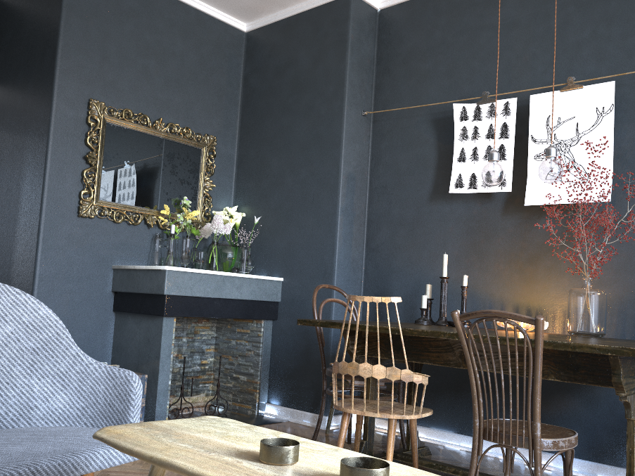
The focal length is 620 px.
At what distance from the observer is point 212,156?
4.73 meters

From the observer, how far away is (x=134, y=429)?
3.77 feet

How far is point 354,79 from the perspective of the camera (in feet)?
14.2

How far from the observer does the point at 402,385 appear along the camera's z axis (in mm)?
3389

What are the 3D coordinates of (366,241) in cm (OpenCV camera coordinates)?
(34, 3, 437)

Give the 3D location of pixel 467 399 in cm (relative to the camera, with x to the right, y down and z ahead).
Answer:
(90, 97, 372)

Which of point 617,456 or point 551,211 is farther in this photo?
point 551,211

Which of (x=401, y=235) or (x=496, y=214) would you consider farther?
(x=401, y=235)

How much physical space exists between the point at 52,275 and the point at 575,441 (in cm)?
306

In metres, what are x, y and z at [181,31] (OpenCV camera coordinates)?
(-1.00, -1.51, 4.59)

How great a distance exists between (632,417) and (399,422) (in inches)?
52.8

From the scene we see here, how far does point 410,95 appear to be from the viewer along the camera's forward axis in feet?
14.0

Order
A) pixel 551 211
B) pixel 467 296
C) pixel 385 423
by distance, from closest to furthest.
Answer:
pixel 551 211
pixel 467 296
pixel 385 423

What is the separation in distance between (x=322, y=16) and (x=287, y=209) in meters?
1.40

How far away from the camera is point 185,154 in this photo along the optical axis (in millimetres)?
4571

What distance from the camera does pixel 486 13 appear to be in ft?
13.0

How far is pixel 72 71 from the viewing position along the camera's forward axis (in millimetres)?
3956

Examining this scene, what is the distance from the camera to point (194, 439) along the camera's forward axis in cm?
111

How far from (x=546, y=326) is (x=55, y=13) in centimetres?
349

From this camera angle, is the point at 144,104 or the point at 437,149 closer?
the point at 437,149

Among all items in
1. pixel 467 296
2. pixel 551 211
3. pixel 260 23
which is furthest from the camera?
pixel 260 23

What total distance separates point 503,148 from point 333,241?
1.23 meters

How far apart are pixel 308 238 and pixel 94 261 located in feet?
4.68
